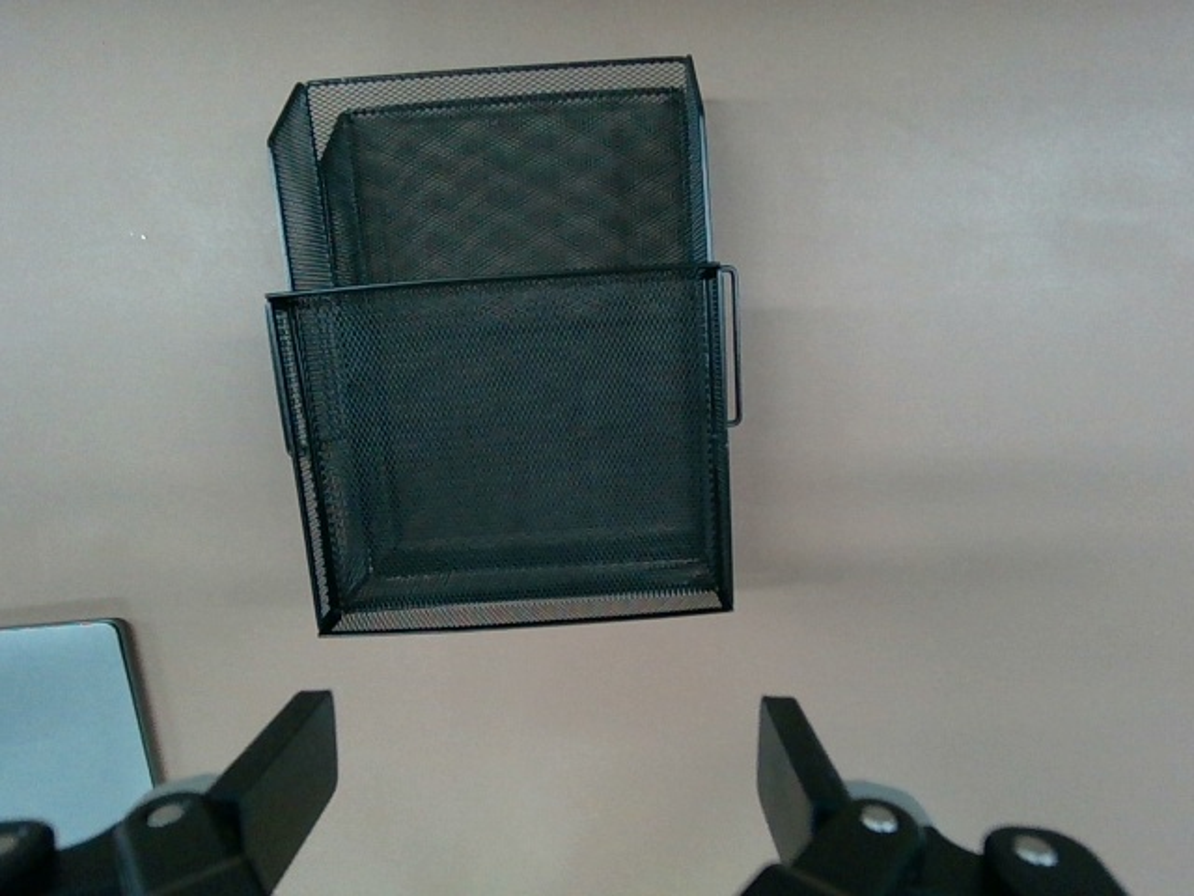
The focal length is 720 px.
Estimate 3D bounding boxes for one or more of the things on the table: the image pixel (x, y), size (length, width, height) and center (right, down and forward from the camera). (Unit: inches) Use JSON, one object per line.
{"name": "black mesh metal basket", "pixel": [504, 336], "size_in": [13.8, 10.2, 5.7], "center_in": [-2.1, -3.1, 18.6]}

